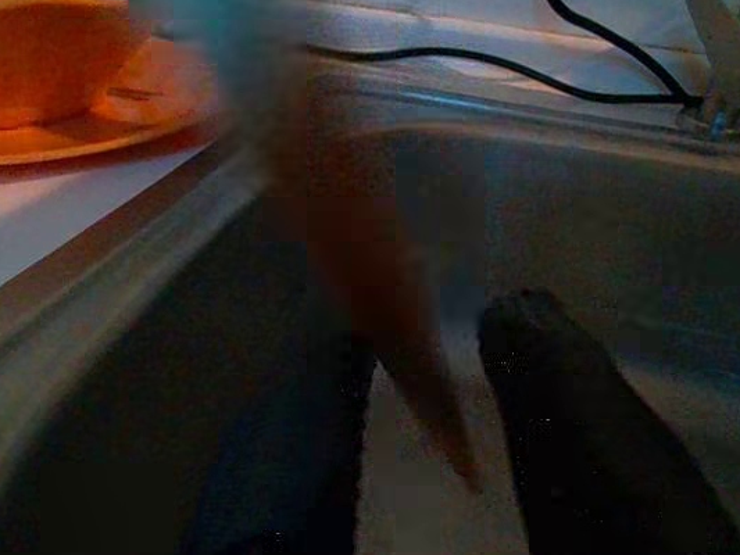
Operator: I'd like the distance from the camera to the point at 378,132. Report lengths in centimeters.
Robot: 30.0 cm
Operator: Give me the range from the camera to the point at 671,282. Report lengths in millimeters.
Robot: 326 mm
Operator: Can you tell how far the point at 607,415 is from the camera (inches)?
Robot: 2.6 in
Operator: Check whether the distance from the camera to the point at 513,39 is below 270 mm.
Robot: nope
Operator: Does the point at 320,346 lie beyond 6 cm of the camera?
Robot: yep
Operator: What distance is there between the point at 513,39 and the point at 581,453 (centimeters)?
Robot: 36.1 cm
